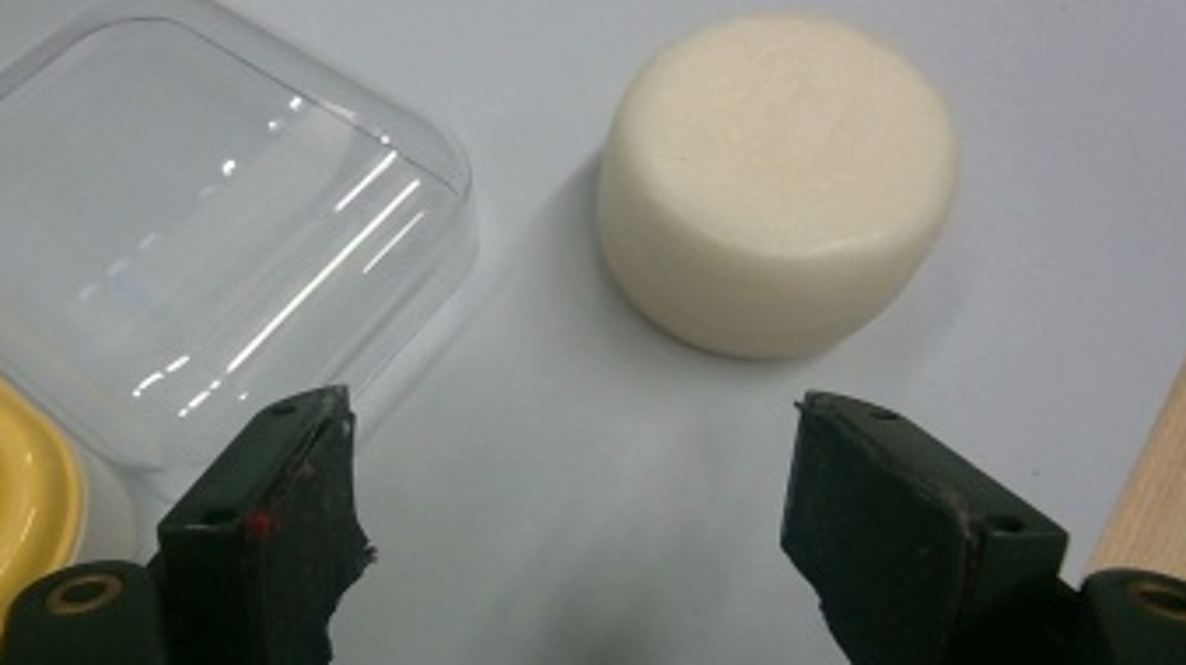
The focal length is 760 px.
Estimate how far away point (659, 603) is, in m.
0.14
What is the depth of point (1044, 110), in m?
0.18
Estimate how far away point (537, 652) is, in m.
0.14
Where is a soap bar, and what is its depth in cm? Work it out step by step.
Pixel: (778, 173)
Opposite edges: (610, 132), (935, 240)
Apparent size = √((935 − 610)² + (240 − 132)²) = 342 px
Physical size ≈ 5.9 cm
Distance from the camera = focal length × physical size ÷ apparent size = 760 × 5.9 ÷ 342 = 13.1 cm
